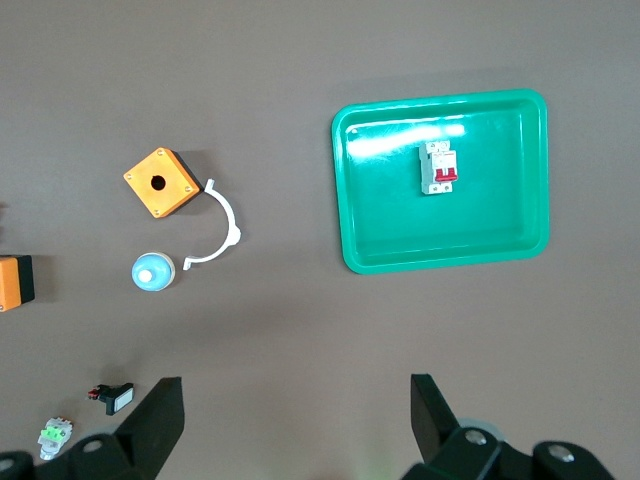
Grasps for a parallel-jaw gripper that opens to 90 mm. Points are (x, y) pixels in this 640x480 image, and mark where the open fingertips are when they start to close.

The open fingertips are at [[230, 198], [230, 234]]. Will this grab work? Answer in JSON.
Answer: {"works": false, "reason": "finger_hits_object"}

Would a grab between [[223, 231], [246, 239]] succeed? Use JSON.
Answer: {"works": true}

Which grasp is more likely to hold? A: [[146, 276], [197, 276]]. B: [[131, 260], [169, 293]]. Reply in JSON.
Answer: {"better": "B", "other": "finger_hits_object"}

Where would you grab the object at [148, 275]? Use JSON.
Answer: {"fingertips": [[143, 248], [168, 292]]}

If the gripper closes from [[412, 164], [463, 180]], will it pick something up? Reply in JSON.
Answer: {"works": true}

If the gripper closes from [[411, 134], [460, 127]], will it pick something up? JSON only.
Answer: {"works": false, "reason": "misses"}

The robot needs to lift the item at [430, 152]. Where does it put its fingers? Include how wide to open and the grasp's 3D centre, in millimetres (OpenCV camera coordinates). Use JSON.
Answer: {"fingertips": [[414, 170], [462, 165]], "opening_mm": 74, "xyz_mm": [176, -111, 586]}

